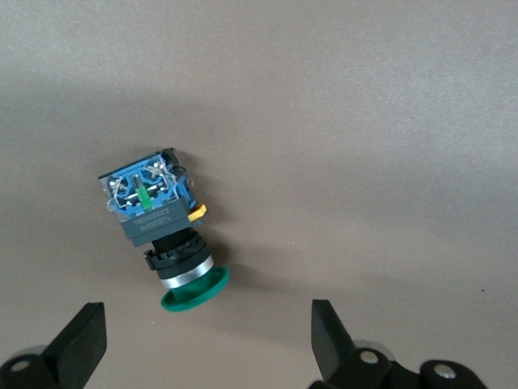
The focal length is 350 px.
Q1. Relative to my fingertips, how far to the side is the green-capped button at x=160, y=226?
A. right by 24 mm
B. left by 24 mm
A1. B

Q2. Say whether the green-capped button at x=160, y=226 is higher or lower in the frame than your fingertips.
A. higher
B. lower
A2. A

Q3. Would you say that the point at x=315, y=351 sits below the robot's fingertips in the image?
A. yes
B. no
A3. A

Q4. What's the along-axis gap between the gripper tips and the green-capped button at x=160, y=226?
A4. 8 mm

